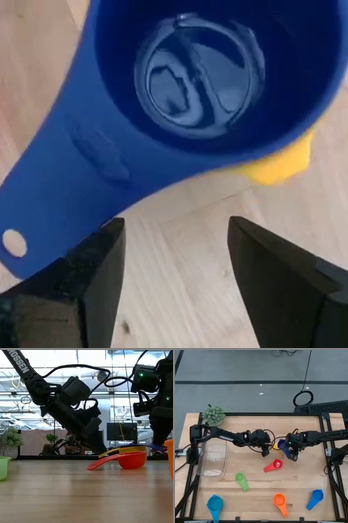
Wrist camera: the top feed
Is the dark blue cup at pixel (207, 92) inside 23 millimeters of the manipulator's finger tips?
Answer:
no
